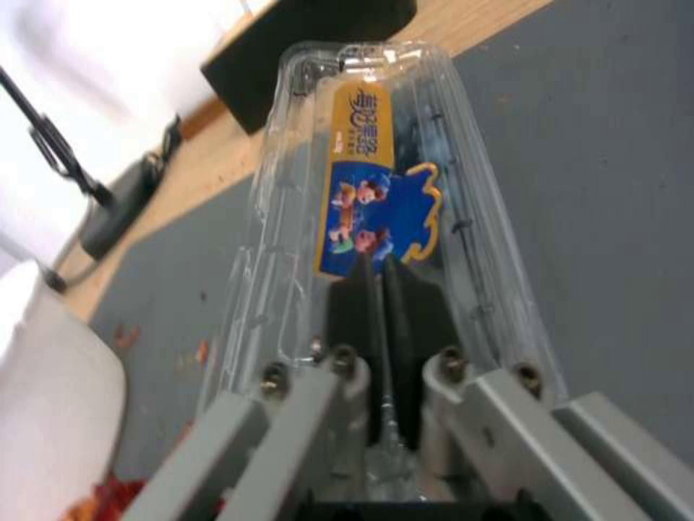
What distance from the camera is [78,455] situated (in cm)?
23.4

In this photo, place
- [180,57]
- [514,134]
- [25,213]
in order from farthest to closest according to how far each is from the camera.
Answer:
[25,213] > [180,57] > [514,134]

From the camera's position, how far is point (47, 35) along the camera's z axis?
554 millimetres

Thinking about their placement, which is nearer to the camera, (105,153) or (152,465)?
(152,465)

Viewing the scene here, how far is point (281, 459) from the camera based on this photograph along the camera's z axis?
63 millimetres

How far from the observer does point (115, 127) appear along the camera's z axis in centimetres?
65.5

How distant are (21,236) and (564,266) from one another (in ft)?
3.859

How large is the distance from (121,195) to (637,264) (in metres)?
0.611

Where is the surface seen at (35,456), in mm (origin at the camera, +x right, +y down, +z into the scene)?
(-188, 86, 212)

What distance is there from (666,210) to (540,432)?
12.2 centimetres

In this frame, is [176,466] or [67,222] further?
[67,222]

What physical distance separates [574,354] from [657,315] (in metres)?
0.028

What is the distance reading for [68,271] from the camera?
1.834ft

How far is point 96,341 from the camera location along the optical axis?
29.1cm

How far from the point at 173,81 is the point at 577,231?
1.973 ft

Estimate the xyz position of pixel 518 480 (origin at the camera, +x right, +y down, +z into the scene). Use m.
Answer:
(0.033, 0.031, 0.067)

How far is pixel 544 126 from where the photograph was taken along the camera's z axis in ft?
0.625

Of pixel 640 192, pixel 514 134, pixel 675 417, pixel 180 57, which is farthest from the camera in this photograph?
pixel 180 57

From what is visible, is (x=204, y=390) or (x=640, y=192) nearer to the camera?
(x=640, y=192)

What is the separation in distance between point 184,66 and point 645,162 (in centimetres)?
58.1

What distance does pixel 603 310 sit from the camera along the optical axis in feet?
0.437

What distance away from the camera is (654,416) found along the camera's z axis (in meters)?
0.111

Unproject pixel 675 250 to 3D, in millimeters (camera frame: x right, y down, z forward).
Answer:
(121, -4, 130)
